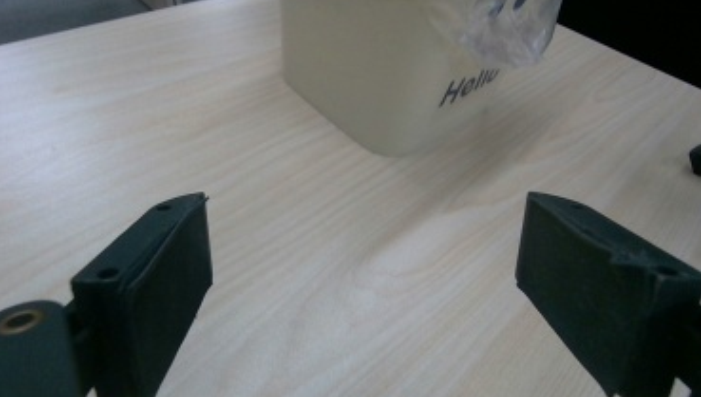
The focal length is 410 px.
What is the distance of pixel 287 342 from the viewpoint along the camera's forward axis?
200 millimetres

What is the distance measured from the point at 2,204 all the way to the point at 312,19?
21.7 centimetres

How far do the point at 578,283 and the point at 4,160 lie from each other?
308mm

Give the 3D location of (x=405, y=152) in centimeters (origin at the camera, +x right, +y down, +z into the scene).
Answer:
(3.9, -3.3, 29.8)

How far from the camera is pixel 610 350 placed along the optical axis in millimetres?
72

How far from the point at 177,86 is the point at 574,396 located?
0.326 meters

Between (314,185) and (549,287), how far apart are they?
197 mm

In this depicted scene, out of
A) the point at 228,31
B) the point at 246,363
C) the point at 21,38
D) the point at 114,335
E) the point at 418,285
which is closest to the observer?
the point at 114,335

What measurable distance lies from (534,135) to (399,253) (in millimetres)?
179

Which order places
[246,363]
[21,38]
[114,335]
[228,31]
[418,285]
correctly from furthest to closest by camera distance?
[21,38]
[228,31]
[418,285]
[246,363]
[114,335]

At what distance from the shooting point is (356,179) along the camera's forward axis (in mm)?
279

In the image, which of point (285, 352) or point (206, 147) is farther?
point (206, 147)

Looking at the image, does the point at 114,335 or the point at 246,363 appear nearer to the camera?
the point at 114,335

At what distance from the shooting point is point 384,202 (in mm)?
269

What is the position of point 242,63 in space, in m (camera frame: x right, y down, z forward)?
(-0.094, -0.117, 0.351)

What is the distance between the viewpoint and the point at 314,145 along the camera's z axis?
0.968 ft

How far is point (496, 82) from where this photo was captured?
1.070 ft

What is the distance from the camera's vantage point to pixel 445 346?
0.212m

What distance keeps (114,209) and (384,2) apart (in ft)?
0.633

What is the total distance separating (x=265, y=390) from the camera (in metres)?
0.185

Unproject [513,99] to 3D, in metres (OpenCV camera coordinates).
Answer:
(0.147, -0.089, 0.375)

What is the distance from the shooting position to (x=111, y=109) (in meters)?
0.289
